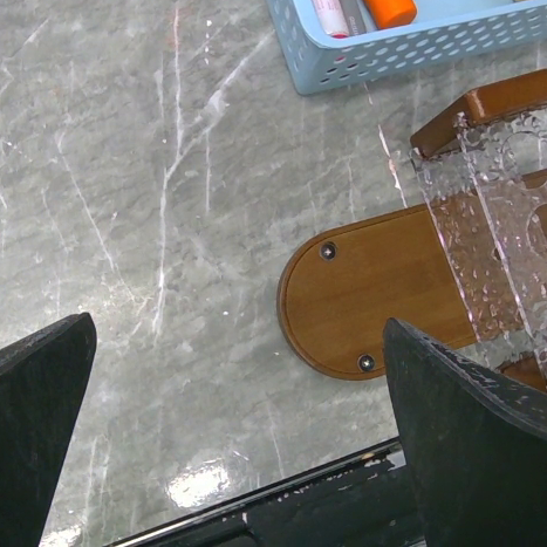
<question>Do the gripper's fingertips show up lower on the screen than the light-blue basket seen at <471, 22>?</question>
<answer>yes</answer>
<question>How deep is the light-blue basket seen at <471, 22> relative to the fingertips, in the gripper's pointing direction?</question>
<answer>about 237 millimetres</answer>
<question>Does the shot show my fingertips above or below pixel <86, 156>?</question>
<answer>below</answer>
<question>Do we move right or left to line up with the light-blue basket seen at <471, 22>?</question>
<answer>right</answer>
